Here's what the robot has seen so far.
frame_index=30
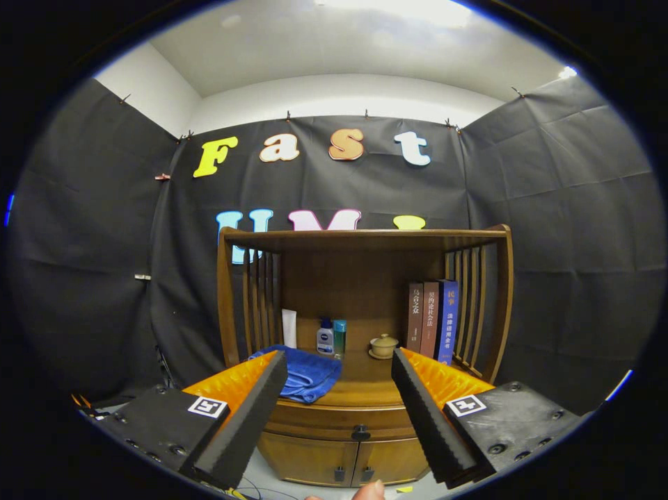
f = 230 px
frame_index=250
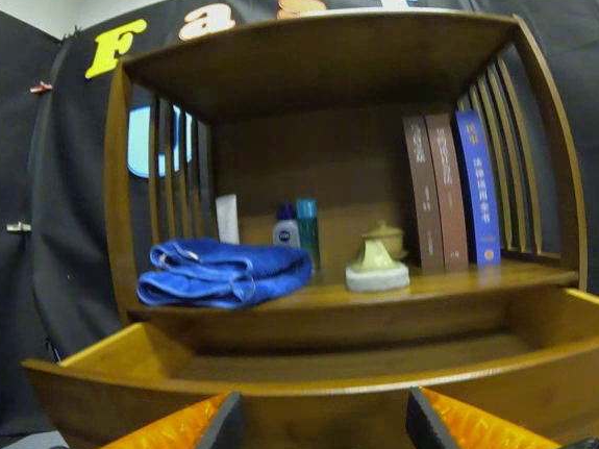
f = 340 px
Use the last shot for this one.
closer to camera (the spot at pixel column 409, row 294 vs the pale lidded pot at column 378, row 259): The spot at pixel column 409, row 294.
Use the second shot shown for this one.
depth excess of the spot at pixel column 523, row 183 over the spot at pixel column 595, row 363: 28.4 cm.
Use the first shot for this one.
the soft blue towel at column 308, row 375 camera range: 40.5 cm.
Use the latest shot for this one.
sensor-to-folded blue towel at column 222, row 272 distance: 37.2 cm.
